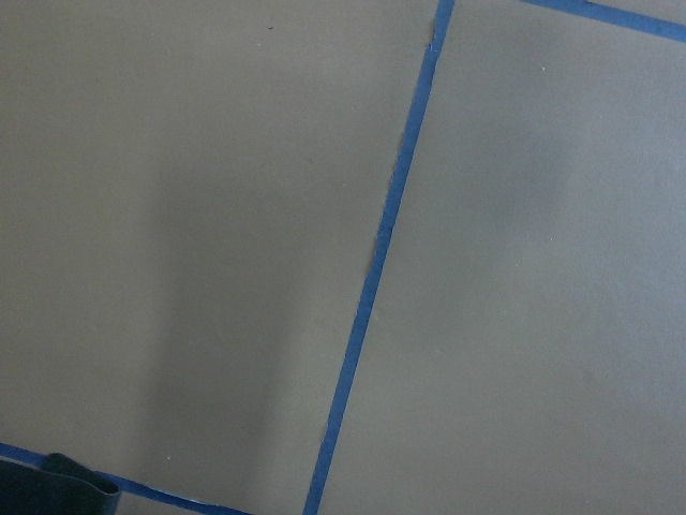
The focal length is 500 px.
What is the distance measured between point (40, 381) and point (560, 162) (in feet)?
1.292

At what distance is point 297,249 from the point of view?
34.1 cm

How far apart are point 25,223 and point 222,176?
0.476 ft

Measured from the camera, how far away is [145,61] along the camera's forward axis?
336 millimetres

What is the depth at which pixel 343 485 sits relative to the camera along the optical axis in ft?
1.154

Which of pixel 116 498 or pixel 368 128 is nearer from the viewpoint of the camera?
pixel 368 128

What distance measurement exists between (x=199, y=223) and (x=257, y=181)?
0.163ft

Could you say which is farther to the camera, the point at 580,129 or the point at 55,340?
the point at 55,340

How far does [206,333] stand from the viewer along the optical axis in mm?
348

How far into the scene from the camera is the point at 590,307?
334 mm

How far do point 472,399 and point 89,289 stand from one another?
10.98 inches

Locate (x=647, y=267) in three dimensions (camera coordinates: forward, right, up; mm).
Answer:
(330, 203, -8)

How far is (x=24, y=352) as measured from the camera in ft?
1.166

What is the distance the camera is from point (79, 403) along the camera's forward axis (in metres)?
0.356

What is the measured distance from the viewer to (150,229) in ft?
1.130

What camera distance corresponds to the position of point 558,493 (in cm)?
34.5

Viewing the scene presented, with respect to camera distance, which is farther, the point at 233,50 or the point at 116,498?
the point at 116,498

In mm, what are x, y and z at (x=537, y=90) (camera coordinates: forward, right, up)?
(325, 127, 108)

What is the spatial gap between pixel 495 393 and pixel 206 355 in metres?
0.203

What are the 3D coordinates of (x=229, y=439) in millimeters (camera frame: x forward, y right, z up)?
(353, -82, -131)

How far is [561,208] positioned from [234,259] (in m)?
0.223
